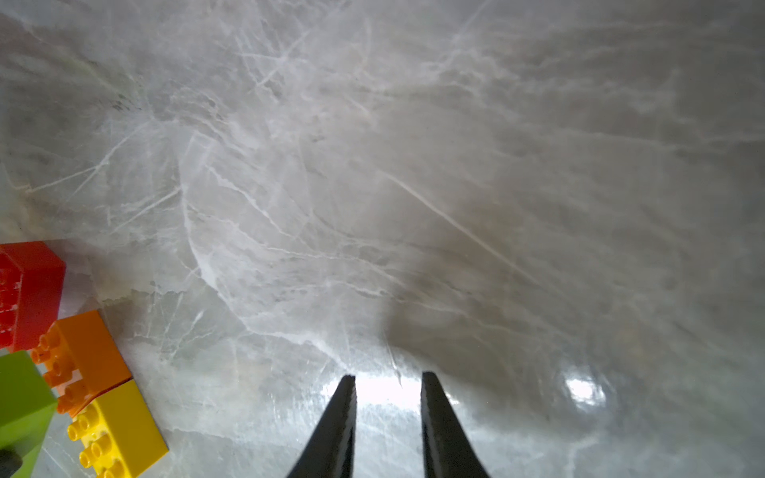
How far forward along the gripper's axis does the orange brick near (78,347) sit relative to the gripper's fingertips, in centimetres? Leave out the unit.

5.1

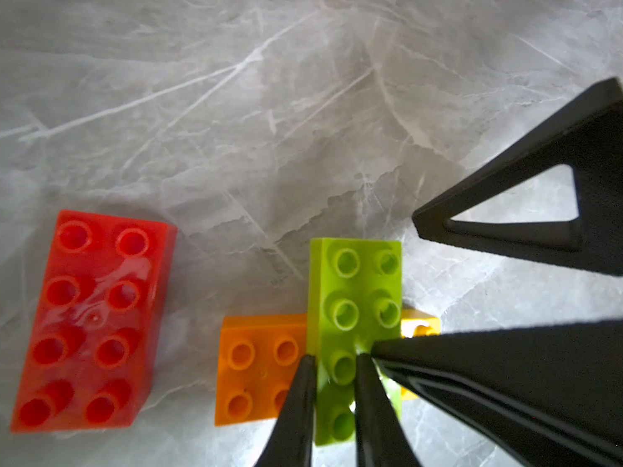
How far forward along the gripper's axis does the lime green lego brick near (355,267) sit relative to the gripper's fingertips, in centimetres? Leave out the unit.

1.7

